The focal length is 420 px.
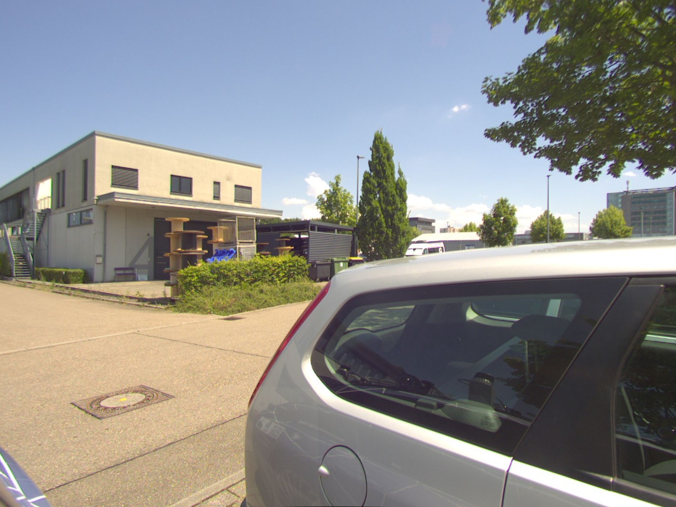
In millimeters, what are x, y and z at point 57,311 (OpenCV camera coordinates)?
(-8742, 1752, 13132)

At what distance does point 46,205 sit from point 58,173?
718cm

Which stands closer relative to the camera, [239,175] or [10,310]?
[10,310]

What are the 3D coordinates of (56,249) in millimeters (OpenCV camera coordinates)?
(-21224, -262, 31788)

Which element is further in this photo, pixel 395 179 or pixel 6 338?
pixel 395 179

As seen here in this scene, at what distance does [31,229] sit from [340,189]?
28.0 meters

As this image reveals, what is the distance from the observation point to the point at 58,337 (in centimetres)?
821

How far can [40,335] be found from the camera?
334 inches

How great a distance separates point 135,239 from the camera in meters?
27.7

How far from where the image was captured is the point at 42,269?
34.5 m

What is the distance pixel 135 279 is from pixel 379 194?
16.7 m

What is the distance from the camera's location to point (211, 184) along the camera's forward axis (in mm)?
31645

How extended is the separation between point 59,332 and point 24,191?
129ft

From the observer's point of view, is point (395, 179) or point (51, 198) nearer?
point (395, 179)

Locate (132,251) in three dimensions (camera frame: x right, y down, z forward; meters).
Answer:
(-13.42, -0.15, 27.48)

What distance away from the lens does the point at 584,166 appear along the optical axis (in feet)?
34.5

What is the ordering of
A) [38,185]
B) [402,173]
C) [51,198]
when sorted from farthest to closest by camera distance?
[38,185]
[51,198]
[402,173]

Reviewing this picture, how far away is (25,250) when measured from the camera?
109ft

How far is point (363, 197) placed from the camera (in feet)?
91.1

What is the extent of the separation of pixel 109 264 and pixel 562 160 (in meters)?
25.7

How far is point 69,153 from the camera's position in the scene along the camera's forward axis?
2983cm

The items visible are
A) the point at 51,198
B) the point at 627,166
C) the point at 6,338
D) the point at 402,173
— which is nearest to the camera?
the point at 6,338

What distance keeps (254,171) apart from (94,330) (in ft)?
88.0
